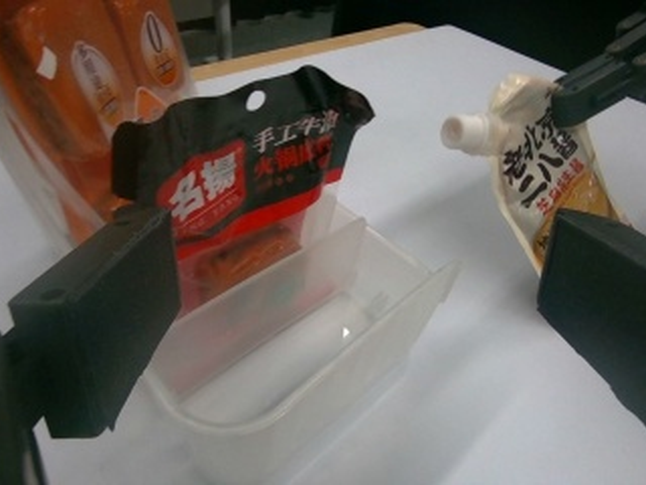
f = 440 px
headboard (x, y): Not in view
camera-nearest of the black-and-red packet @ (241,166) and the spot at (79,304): The spot at (79,304)
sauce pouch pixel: (550,172)
